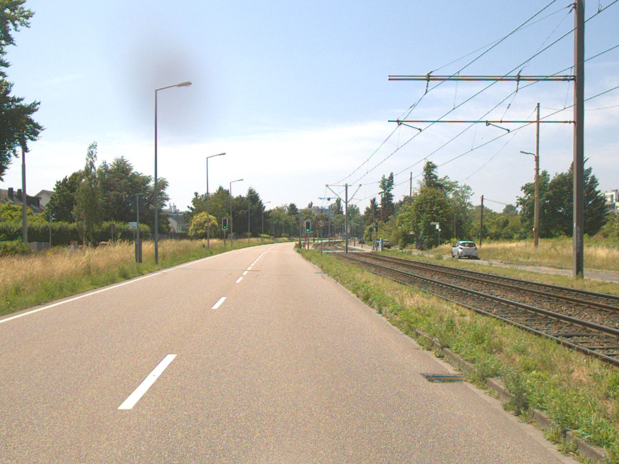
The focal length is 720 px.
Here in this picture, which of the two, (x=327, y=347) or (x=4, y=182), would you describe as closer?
(x=327, y=347)

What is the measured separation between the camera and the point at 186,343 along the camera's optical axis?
10466 mm

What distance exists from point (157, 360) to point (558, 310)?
495 inches

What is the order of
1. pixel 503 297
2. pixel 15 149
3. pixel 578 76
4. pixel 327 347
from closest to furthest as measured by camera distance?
pixel 327 347 < pixel 503 297 < pixel 578 76 < pixel 15 149

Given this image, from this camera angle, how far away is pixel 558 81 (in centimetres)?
2803

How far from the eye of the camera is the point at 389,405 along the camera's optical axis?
6.69 metres

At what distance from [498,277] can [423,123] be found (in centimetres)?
907

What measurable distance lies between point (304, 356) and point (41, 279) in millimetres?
13282

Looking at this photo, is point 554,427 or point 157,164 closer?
point 554,427

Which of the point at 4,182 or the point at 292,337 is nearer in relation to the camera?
the point at 292,337

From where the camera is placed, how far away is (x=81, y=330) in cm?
1189

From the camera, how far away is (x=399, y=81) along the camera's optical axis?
2754 centimetres

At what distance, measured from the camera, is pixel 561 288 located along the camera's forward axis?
25.6m

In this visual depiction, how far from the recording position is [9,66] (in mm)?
35144

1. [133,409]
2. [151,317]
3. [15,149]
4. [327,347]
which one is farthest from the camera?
[15,149]

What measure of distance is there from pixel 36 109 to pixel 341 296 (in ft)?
68.7

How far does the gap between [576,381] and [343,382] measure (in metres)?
2.36

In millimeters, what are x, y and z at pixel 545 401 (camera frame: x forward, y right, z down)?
(6265, 2027, 1388)

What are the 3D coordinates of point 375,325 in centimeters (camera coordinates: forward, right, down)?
(1321, 119, 161)

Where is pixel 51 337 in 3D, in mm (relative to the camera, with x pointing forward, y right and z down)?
(11062, -3956, 1546)

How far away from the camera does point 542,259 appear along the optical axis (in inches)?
2016

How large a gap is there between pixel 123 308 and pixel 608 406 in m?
11.7

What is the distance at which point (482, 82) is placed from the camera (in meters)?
27.9
